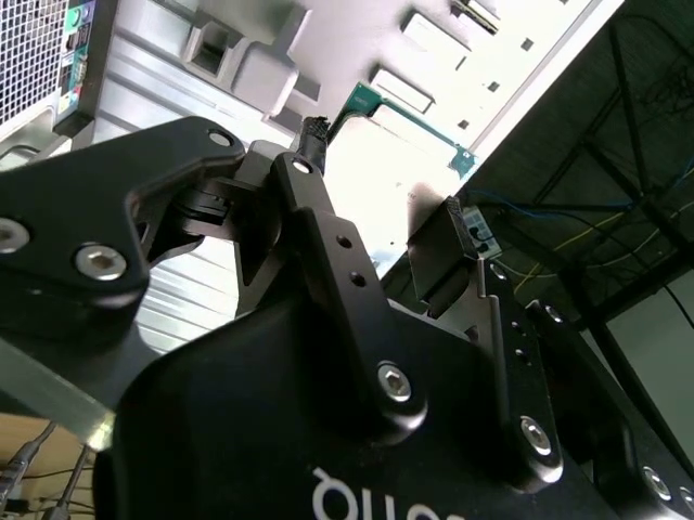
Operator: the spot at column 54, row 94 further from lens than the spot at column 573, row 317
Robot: No.
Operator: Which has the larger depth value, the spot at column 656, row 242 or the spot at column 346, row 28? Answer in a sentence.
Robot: Between the spot at column 346, row 28 and the spot at column 656, row 242, the one that lies farther from the camera is the spot at column 656, row 242.
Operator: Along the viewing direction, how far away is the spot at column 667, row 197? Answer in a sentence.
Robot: Along the camera's viewing axis, the spot at column 667, row 197 is 54.5 in out.
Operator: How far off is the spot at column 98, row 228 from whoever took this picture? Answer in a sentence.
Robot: From where the picture was taken, the spot at column 98, row 228 is about 2.6 in away.
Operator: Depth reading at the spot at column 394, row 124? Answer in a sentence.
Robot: In camera coordinates, the spot at column 394, row 124 has a depth of 5.3 in.
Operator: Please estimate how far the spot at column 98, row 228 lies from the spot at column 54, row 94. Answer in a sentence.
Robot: A straight line from the spot at column 98, row 228 to the spot at column 54, row 94 would be 13.0 in long.
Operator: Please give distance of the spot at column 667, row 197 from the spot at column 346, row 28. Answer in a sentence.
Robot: In the real scene, the spot at column 667, row 197 and the spot at column 346, row 28 are separated by 58.4 in, point to point.
